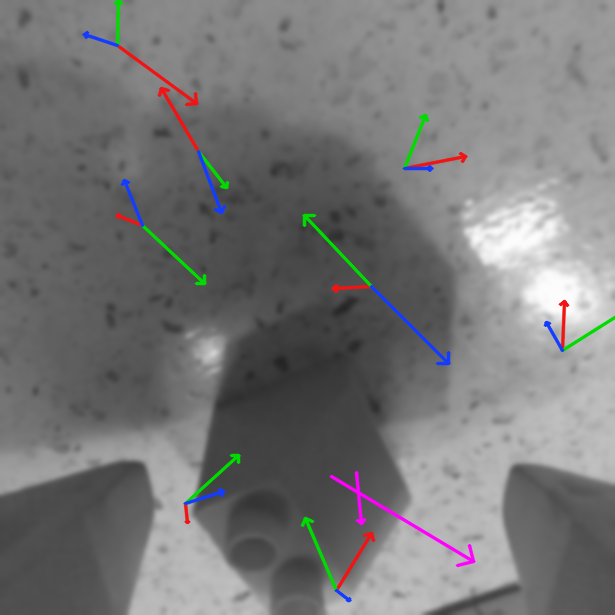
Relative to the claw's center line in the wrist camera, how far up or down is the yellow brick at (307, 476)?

up by 10 millimeters

